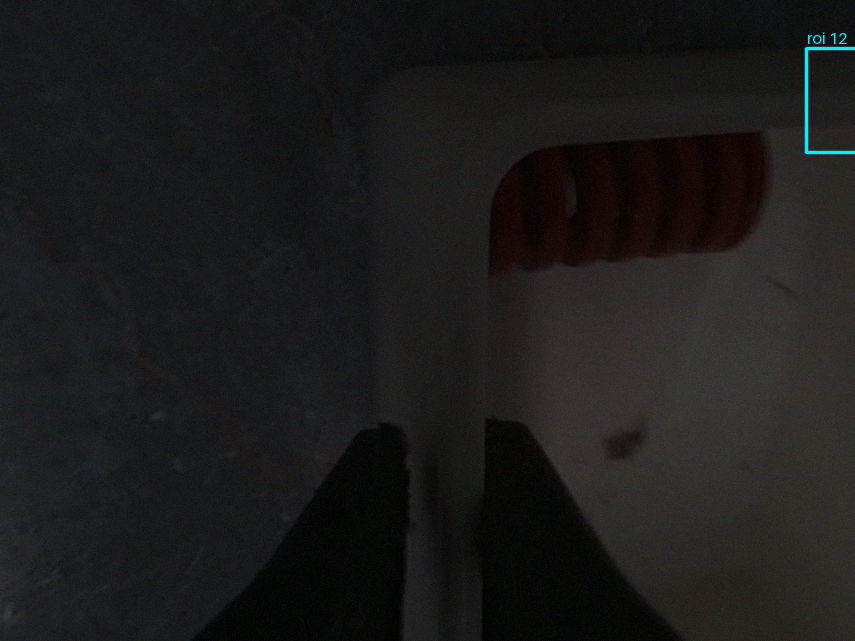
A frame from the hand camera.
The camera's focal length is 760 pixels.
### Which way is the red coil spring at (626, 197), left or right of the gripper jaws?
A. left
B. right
B

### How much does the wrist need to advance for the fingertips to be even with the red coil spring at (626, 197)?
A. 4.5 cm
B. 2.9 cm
A

